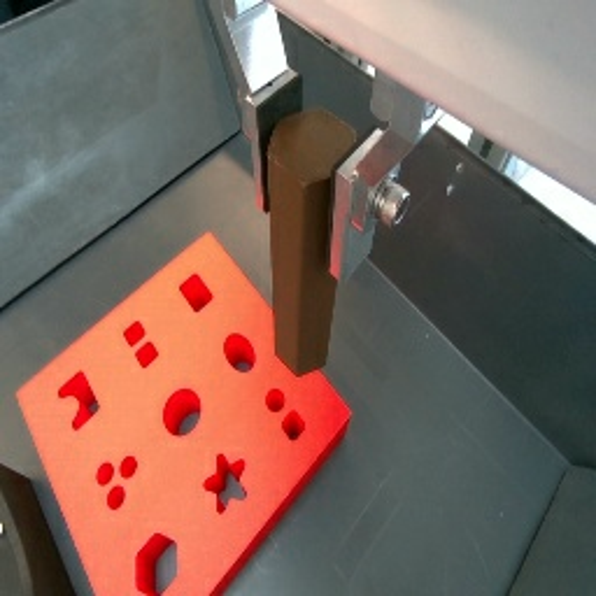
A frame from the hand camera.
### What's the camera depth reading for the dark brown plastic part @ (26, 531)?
The range from the camera to the dark brown plastic part @ (26, 531) is 30.1 centimetres.

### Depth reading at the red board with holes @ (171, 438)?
Judging by eye, the red board with holes @ (171, 438) is 32.6 centimetres from the camera.

